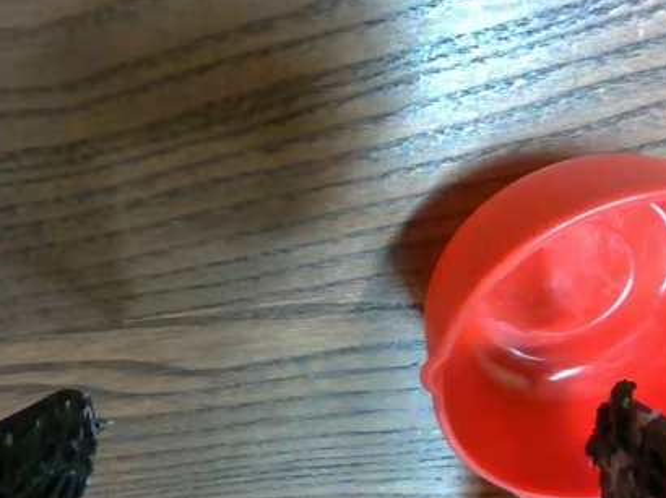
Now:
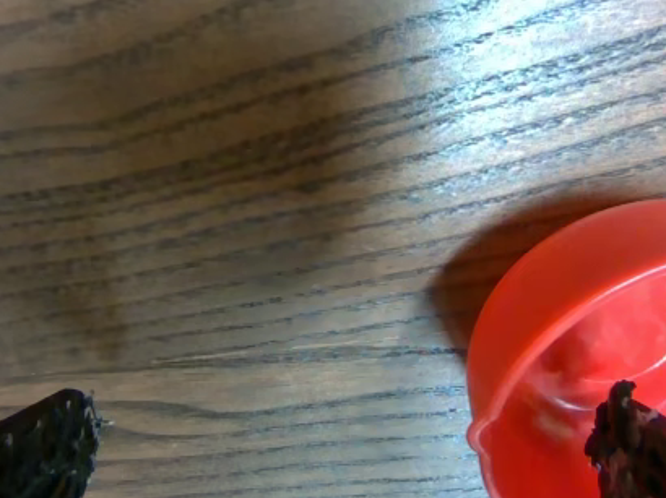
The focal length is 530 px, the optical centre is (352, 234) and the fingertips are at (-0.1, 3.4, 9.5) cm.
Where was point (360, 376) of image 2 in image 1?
[325, 332]
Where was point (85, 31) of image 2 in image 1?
out of view
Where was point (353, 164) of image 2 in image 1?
[314, 125]
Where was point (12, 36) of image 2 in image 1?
out of view
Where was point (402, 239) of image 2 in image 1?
[362, 198]
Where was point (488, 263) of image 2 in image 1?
[444, 221]
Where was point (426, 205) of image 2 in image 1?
[385, 164]
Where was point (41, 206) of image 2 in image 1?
[9, 168]
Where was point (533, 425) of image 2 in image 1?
[486, 371]
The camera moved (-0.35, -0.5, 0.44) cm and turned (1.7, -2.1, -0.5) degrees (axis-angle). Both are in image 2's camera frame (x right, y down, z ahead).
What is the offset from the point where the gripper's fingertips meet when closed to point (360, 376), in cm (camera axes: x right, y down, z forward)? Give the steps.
Same point in image 1: (325, 332)
Lens distortion: small
With the camera's turn undone = (325, 332) rotated by (-1.7, 2.1, 0.5) degrees = (343, 348)
Shift in y = 348 - 376 = -28 px
Pixels from centre = 348 - 234 = 114 px
Depth = (focal length * move down - pixels from centre * move ahead) / shift = (530 * (-0.5) - 114 * 0.44) / (-28) = (-265 - 50.16) / (-28) = -315.16 / (-28) = 11.3 cm
Right of the camera = (x - centre x) * depth / focal length = (360 - 352) * 11.3 / 530 = 0.2 cm
Down from the camera = (y - centre y) * depth / focal length = (376 - 234) * 11.3 / 530 = 3.0 cm
From the fingertips = (right, down, depth) - fingertips = (0.2, 3.0, 11.3) - (-0.1, 3.4, 9.5) = (0.3, -0.4, 1.8) cm
Would closing now pinch that exact spot? no
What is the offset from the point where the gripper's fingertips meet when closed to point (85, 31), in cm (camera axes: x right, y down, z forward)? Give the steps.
Same point in image 1: out of view, so can't triangulate
Depth: about 8.9 cm
Right of the camera = (x - centre x) * depth / focal length = (85 - 352) * 8.9 / 530 = -4.5 cm
Down from the camera = (y - centre y) * depth / focal length = (31 - 234) * 8.9 / 530 = -3.4 cm
From the fingertips = (right, down, depth) - fingertips = (-4.5, -3.4, 8.9) - (-0.1, 3.4, 9.5) = (-4.4, -6.8, -0.6) cm
Would closing now pinch that exact spot? no
